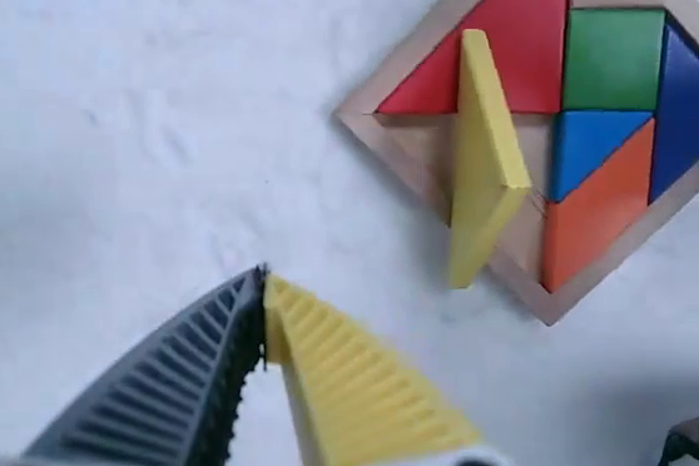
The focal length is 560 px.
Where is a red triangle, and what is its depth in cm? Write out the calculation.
Location: (499, 44)
Opposite edges: (472, 8), (560, 92)
Size in the image = √((560 - 472)² + (92 - 8)²) = 122 px
True size ≈ 4.4 cm
Distance = focal length × true size / size in the image = 560 × 4.4 / 122 = 20.2 cm
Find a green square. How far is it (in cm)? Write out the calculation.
Location: (611, 58)
Opposite edges: (613, 9), (613, 109)
Size in the image = 109 - 9 = 100 px
True size ≈ 3.5 cm
Distance = focal length × true size / size in the image = 560 × 3.5 / 100 = 19.6 cm
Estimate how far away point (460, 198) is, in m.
0.207
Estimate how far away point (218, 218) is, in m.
0.226
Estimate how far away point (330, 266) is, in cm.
22.9
